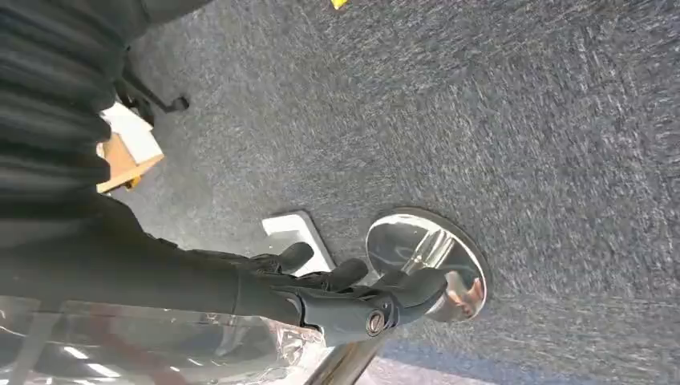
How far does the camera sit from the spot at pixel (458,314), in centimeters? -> 86.1 centimeters.
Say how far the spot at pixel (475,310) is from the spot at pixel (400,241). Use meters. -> 0.235 meters.
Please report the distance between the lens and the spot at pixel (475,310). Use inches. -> 32.1 inches.
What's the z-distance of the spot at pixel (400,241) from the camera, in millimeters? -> 862 millimeters.
